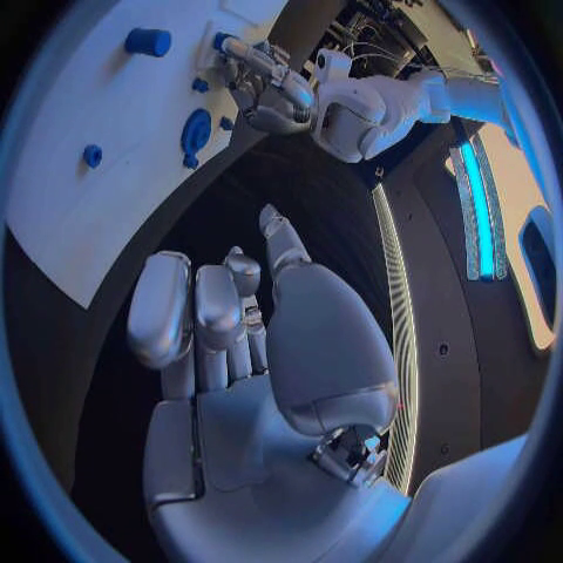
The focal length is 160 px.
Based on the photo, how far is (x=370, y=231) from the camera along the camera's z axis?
63.58 inches

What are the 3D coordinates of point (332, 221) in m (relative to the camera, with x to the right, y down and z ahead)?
(0.463, -0.403, 1.253)

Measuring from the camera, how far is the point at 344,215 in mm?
1407

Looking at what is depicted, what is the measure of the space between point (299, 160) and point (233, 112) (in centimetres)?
135.2

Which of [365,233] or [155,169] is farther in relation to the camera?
[365,233]

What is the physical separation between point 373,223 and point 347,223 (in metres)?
0.720

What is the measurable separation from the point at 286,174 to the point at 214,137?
3.473 feet

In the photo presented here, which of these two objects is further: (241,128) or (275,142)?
(275,142)

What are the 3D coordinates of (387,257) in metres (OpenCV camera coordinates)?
(1.264, -0.212, 1.549)

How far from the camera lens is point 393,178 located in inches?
76.66

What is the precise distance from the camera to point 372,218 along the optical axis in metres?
1.824

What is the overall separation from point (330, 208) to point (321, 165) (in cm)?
60.3

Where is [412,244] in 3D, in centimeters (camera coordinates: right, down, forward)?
(146.2, -31.2, 132.6)

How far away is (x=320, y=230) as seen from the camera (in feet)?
3.691

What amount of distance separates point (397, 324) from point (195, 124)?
5.254 feet

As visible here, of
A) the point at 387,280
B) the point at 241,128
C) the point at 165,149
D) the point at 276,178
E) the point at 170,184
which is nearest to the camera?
the point at 165,149

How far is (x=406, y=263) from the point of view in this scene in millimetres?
1323

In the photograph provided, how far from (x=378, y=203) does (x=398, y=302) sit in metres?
1.500

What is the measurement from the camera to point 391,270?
1437 millimetres

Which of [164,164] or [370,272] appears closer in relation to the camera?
[164,164]

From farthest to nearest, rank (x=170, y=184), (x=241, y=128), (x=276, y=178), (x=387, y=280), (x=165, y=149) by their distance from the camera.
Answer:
(x=387, y=280) > (x=276, y=178) > (x=241, y=128) > (x=170, y=184) > (x=165, y=149)

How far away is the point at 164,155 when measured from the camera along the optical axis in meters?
0.153

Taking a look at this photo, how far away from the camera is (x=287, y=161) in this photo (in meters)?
1.260
